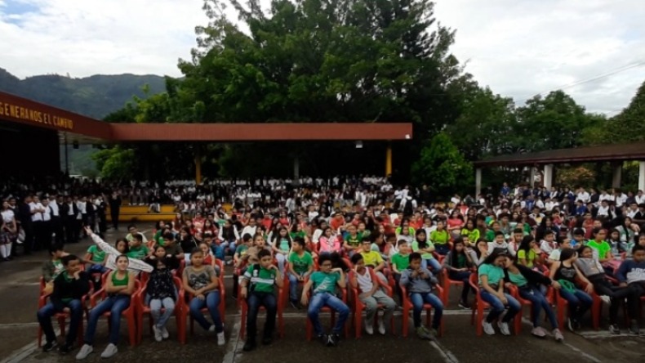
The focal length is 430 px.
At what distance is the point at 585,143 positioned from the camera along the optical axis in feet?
104

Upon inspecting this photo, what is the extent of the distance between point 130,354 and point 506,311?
4.74 metres

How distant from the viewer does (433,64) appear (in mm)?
26578

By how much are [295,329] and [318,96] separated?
61.9 ft

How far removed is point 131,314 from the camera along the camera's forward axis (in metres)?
5.22

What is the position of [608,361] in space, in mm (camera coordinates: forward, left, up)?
(4848, -3197, -2011)

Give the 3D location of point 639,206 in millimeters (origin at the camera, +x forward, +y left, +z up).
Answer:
(11195, -8185, -643)

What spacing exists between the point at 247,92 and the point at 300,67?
11.8ft

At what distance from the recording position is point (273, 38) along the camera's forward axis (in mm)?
24141

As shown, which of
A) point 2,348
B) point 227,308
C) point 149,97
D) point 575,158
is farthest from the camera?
point 149,97

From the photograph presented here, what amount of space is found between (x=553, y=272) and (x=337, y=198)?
11.9 metres

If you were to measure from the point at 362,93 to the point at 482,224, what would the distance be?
17.8 meters

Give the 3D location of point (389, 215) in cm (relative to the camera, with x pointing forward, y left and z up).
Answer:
(1202, -187, -94)

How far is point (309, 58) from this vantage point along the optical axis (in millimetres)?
24766

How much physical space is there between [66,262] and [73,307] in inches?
21.6

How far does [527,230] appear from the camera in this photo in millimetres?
9359

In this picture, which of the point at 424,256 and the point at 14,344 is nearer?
the point at 14,344

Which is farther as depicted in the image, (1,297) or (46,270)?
(1,297)

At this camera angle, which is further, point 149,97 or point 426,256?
point 149,97

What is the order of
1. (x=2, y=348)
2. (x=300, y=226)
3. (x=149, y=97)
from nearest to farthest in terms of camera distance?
1. (x=2, y=348)
2. (x=300, y=226)
3. (x=149, y=97)

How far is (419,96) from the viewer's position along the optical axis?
26531 mm

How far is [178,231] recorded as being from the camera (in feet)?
29.1

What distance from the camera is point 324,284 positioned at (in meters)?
5.53
